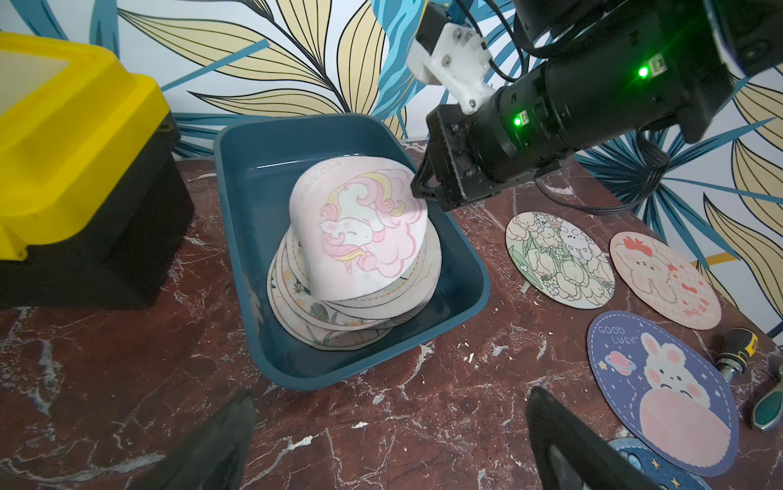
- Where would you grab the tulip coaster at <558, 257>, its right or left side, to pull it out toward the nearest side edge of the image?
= right
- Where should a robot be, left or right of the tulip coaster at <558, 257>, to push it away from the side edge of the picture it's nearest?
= right
